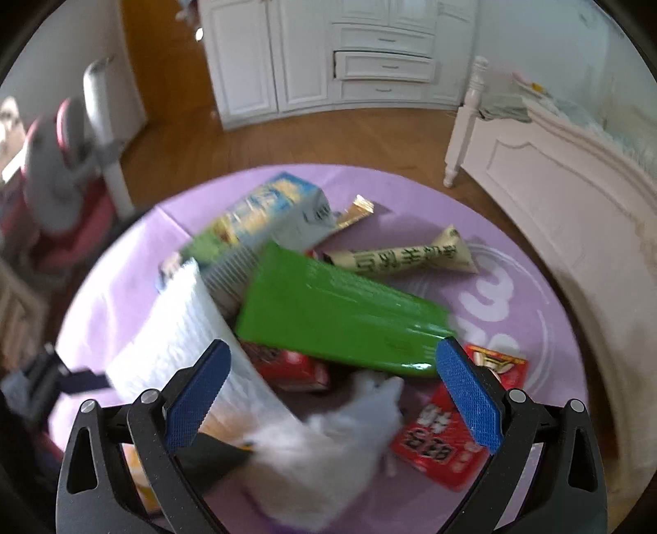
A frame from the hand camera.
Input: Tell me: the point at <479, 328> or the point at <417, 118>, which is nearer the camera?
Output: the point at <479, 328>
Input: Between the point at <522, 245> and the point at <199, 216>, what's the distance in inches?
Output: 49.2 in
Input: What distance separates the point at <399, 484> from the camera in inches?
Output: 4.7 in
